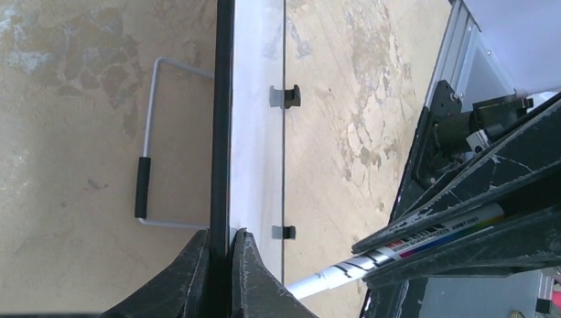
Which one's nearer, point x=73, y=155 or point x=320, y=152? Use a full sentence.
Of point x=73, y=155 and point x=320, y=152, the camera is closer to point x=73, y=155.
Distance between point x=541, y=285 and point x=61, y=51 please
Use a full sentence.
The Euclidean distance from point x=541, y=285 to point x=61, y=51 measures 101.3 cm.
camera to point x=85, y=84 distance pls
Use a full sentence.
From the viewpoint of this photo, point x=85, y=84 is 31.8 cm away.
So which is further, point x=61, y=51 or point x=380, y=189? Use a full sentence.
Ranking point x=61, y=51 and point x=380, y=189 by depth, the farther comes out as point x=380, y=189.
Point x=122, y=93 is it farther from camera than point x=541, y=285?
Nope
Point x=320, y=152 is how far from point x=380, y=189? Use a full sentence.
The vector from point x=380, y=189 to point x=320, y=152 has a length of 12.6 cm.
